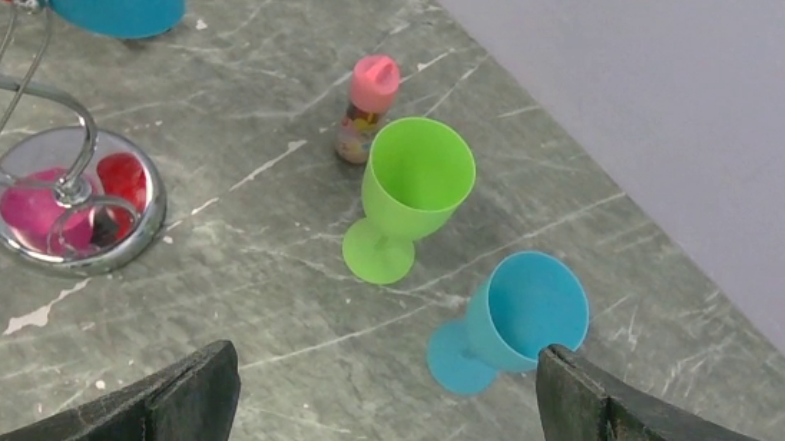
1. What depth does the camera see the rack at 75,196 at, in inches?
19 in
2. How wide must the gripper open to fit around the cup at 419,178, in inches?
3 in
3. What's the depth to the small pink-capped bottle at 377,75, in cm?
49 cm
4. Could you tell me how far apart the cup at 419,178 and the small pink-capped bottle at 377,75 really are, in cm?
10 cm
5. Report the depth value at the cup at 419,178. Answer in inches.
19 in
